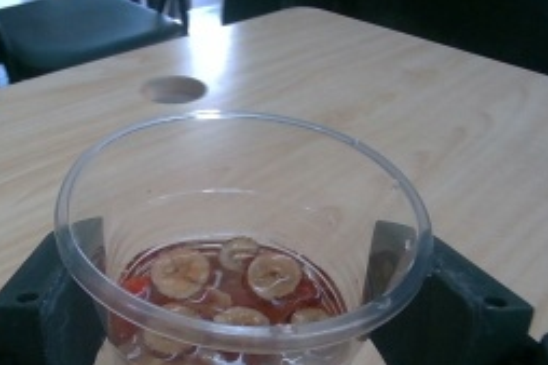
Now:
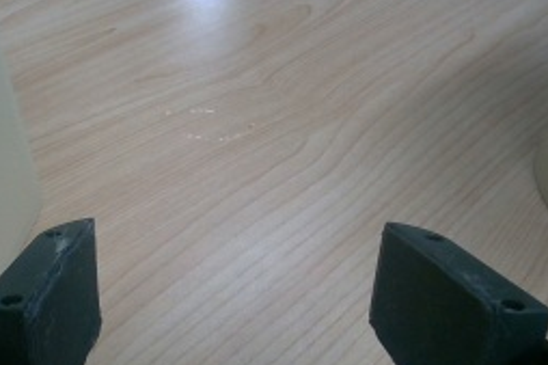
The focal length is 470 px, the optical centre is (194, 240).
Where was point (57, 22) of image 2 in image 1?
[0, 229]
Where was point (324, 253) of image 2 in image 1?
out of view
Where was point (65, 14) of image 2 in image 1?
[14, 214]
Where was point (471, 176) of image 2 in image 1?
out of view
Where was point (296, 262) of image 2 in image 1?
out of view
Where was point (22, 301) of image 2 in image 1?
on the gripper
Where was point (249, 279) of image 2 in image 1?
out of view
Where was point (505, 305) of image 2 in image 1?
on the gripper
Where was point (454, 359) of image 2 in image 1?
on the gripper
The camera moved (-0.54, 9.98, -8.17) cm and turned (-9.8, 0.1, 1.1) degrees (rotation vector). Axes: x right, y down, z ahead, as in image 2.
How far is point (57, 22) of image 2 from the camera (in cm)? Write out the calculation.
Match in image 1: (0, 229)
Lens distortion: small
With the camera's turn undone = (0, 229) rotated by (9.8, -0.1, -1.1) degrees = (-5, 151)
Disparity in y = 151 - 22 = 129 px
Pixels from centre = 151 - 240 = -89 px
Depth = (focal length · move down - pixels from centre · move ahead) / disparity = (470 · 9.98 - (-89) · (-8.17)) / 129 = (4690.6 - 727.13) / 129 = 3963.47 / 129 = 30.7 cm
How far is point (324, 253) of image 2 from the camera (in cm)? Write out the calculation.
Match in image 1: out of view, so can't triangulate
Depth by eye ≈ 18.4 cm
